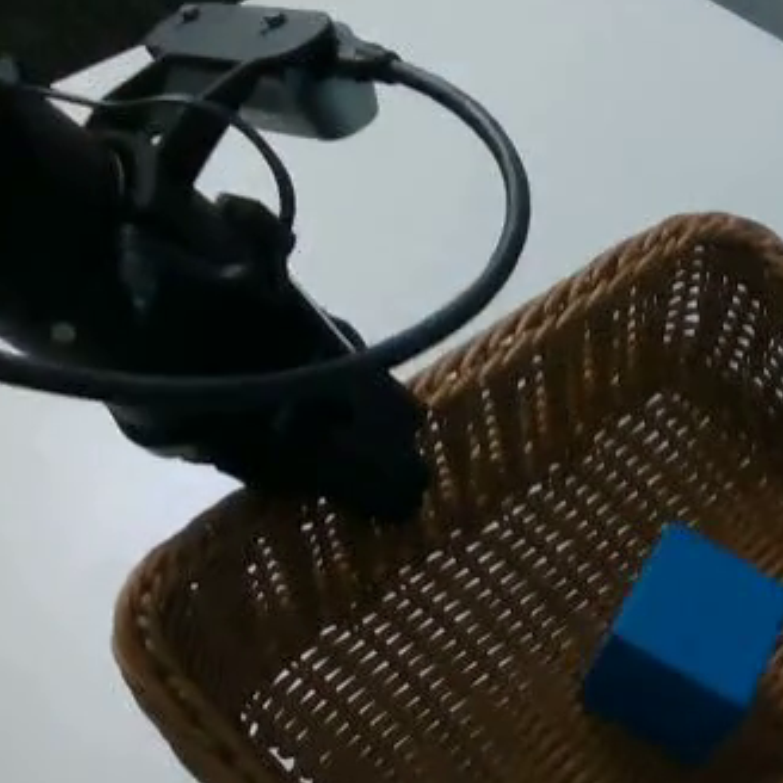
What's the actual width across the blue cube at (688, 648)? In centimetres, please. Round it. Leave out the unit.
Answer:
5
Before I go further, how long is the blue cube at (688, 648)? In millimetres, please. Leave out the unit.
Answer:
74
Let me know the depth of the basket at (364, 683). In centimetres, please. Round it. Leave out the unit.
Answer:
54
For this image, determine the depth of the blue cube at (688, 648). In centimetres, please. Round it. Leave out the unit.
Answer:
47
